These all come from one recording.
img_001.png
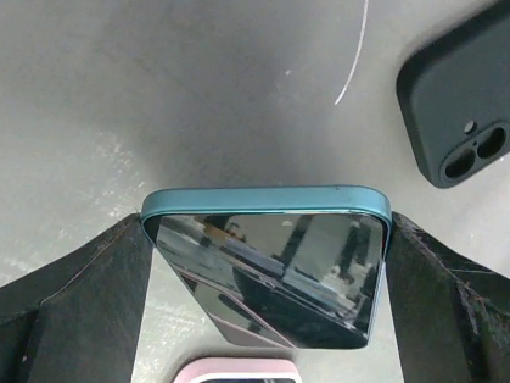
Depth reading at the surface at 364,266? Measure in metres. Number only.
0.143
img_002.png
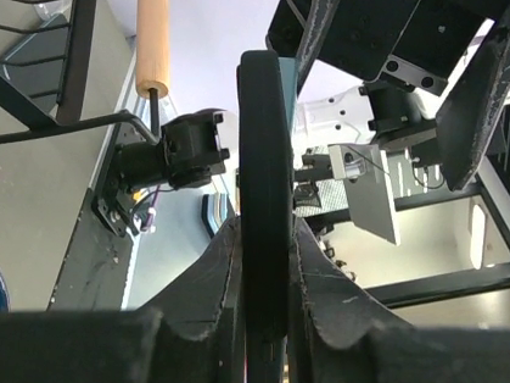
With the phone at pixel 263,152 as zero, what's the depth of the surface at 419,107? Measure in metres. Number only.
0.457
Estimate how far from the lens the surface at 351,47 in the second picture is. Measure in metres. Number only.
0.232
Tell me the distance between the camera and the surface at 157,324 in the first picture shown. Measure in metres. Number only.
0.229
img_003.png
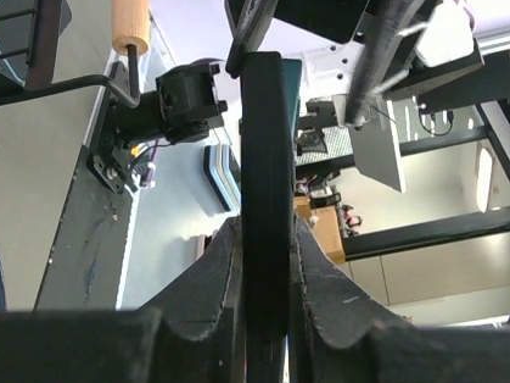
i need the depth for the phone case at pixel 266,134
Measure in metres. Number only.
0.110
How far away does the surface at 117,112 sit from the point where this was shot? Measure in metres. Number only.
0.598
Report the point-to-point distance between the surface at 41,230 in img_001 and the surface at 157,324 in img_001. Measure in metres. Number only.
0.078
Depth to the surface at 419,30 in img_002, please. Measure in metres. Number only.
0.232
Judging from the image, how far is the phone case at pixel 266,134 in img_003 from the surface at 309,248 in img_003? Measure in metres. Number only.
0.028
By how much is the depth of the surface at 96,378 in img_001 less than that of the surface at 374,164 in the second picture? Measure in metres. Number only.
1.075
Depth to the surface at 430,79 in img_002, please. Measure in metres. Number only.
0.240
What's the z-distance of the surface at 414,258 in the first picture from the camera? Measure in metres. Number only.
0.114
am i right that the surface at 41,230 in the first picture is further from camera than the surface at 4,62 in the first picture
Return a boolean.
true
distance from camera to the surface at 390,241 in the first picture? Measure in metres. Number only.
0.136
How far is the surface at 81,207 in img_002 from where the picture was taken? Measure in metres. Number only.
0.539
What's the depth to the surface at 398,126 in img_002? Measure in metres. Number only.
0.575
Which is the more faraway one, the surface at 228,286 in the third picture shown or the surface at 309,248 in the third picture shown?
surface at 309,248 in the third picture shown
